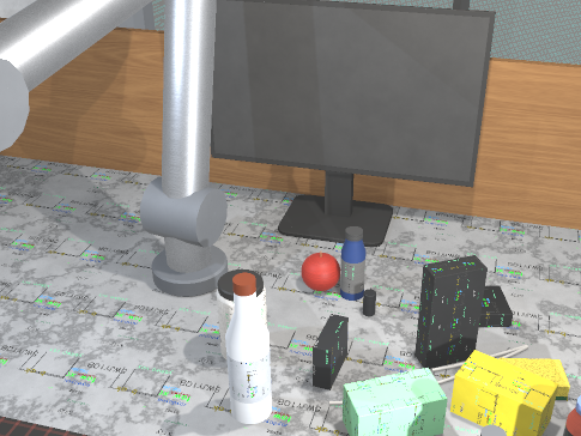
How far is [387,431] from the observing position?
98.7cm

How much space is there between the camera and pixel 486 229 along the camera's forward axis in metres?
1.503

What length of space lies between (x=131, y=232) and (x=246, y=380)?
606mm

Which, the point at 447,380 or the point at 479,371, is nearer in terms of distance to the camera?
the point at 479,371

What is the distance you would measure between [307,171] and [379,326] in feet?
1.617

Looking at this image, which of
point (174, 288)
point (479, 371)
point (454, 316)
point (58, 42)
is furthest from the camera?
point (174, 288)

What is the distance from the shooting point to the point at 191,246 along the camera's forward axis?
1294 millimetres

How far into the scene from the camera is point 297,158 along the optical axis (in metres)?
1.489

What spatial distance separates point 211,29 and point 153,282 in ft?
1.533

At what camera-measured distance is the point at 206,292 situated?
131.8cm

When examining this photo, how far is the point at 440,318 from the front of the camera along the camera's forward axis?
3.574 ft

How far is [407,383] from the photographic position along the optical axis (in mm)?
1011

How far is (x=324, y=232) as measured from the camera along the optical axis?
1481 mm

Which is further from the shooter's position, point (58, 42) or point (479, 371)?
point (479, 371)

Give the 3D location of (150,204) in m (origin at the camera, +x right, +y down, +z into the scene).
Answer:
(-0.241, -0.023, 1.270)

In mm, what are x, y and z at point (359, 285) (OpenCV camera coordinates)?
(122, 119, 1284)

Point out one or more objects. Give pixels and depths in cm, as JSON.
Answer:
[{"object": "bottle", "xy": [352, 265], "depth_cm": 125.9}, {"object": "box", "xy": [393, 409], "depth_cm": 96.9}]

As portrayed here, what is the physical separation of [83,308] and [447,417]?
65.1cm
